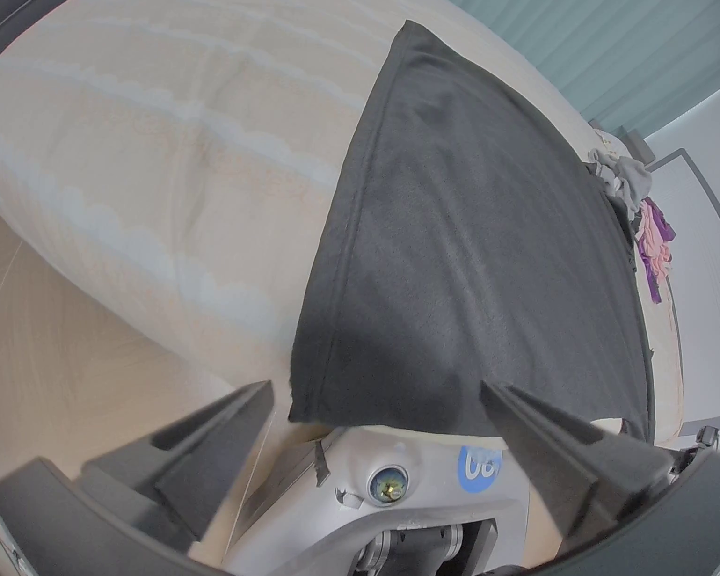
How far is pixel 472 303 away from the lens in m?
0.137

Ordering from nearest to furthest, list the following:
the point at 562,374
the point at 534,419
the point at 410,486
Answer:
the point at 534,419 → the point at 562,374 → the point at 410,486

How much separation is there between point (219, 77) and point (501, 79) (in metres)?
0.474

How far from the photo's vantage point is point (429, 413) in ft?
0.389

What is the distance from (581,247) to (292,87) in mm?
343

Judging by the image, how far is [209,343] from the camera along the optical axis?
0.100 meters

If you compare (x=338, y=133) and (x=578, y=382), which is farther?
(x=578, y=382)

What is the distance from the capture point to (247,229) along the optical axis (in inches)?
4.08

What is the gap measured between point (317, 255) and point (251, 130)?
0.082 meters

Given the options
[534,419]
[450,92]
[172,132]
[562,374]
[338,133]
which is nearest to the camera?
[534,419]

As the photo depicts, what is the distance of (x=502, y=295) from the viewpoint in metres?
0.150

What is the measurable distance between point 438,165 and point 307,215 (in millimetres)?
103

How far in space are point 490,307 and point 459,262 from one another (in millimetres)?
37

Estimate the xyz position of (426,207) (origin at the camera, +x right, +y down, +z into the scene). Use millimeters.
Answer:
(40, -49, 140)

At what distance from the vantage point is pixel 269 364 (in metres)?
0.106

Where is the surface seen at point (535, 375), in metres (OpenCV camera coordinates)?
(0.128, 0.068, 0.150)

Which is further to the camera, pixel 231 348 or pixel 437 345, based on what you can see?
pixel 437 345

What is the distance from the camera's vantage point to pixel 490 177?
0.176 metres

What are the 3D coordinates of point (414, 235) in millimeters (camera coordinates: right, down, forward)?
(30, -29, 132)

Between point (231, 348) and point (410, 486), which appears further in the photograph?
point (410, 486)

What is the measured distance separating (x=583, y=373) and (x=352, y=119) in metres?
0.303

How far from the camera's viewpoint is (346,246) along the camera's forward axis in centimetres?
11.6

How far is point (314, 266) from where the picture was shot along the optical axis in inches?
4.37
